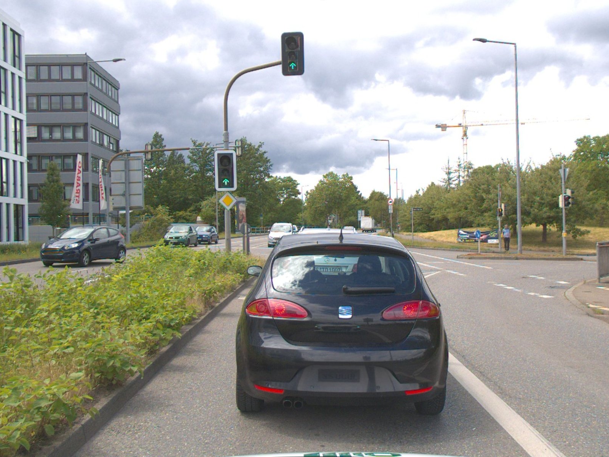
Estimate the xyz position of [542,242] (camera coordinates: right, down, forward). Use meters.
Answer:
(18.44, 1.05, 47.10)

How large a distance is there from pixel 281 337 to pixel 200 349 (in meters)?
3.41

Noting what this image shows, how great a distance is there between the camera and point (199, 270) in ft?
44.7

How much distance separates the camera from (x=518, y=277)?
61.2 ft

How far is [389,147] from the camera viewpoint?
6612 centimetres

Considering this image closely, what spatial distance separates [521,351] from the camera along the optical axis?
7.70 metres

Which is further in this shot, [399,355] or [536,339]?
[536,339]

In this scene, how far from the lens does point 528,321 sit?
10155 millimetres

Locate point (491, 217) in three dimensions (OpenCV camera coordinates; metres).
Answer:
(14.82, -0.84, 48.23)

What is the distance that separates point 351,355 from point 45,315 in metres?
3.84

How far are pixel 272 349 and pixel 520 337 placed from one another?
5504 mm

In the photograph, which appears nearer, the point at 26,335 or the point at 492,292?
the point at 26,335

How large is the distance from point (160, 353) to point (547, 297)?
32.4 feet

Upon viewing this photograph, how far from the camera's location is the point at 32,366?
4.97m

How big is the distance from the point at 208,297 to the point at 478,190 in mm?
48084

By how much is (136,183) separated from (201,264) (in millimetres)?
29675

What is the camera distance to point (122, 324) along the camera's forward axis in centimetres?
654

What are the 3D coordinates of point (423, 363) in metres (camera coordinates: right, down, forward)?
(0.86, 0.93, 4.43)

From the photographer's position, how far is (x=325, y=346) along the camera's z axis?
4.46m

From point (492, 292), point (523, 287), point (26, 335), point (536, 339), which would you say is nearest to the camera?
point (26, 335)

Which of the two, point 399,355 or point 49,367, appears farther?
point 49,367

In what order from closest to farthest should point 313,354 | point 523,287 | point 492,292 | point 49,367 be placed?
point 313,354, point 49,367, point 492,292, point 523,287

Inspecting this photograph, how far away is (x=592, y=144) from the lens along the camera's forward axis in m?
63.9
